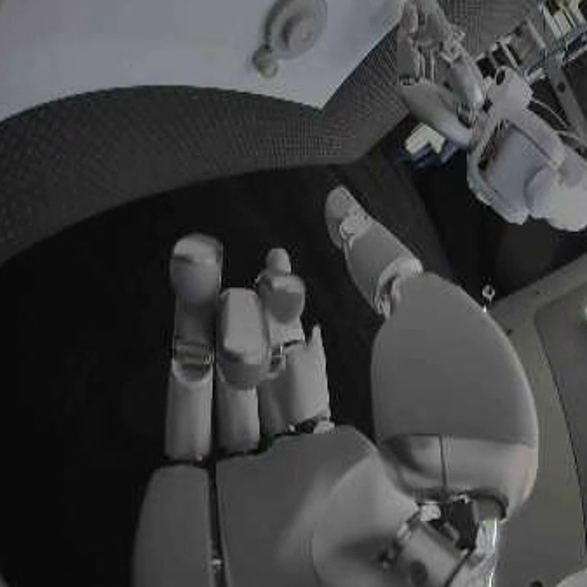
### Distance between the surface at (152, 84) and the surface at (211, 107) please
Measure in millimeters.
76 millimeters

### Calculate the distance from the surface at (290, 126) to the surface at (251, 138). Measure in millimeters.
69 millimeters

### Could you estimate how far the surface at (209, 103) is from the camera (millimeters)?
203 millimeters

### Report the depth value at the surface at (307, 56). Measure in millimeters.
211 millimeters

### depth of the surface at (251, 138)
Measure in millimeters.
302 millimeters

